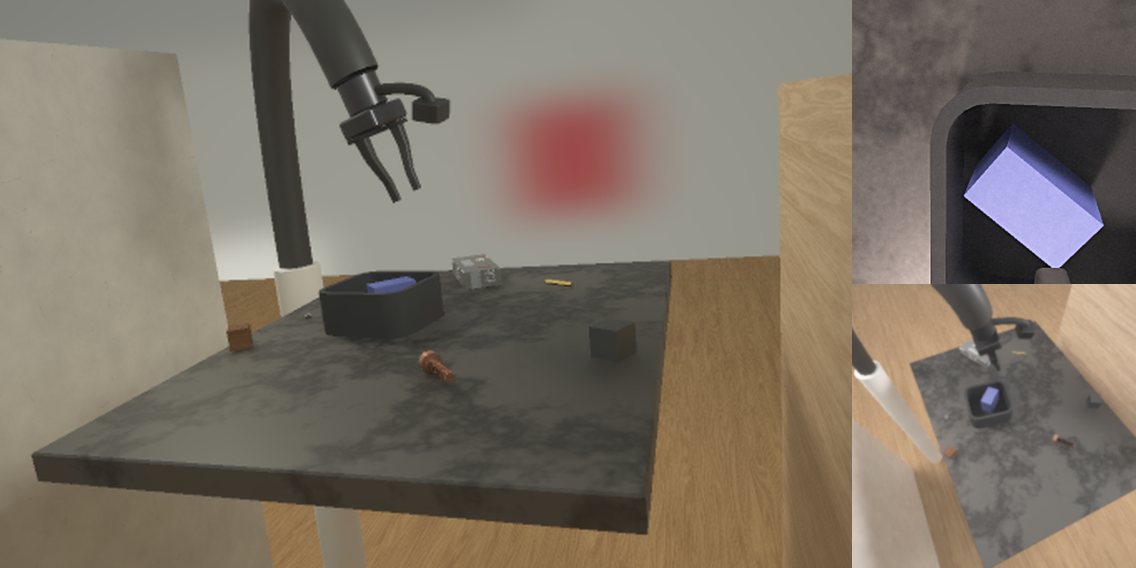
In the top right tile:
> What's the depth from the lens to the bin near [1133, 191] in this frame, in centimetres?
Maybe 26.0 cm.
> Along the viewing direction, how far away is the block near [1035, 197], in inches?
Depth: 8.4 in.
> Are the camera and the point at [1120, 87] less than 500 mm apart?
yep
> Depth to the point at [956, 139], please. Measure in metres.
The depth is 0.234 m.
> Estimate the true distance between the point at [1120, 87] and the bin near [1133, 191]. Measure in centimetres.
Roughly 8.0 cm.
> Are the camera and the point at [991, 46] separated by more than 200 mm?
yep
